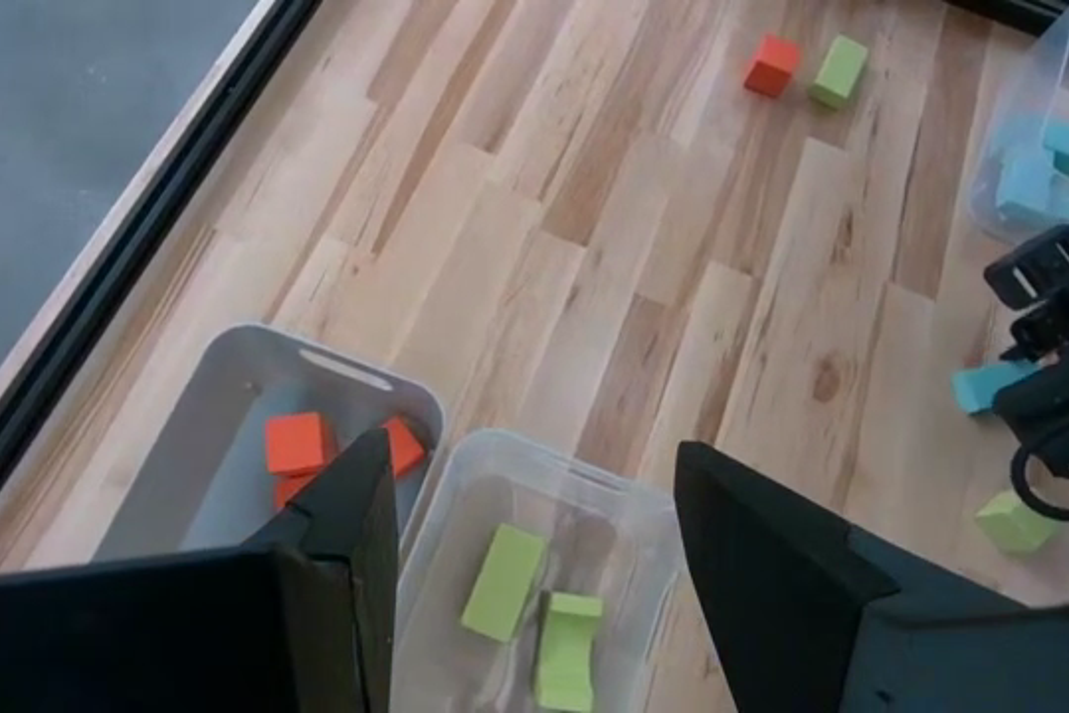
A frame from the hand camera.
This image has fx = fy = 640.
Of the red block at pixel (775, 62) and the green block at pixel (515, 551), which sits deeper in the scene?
The red block
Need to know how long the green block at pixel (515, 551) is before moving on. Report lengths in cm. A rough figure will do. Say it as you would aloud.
Six centimetres
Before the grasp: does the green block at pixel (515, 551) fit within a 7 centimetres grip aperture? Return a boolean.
True
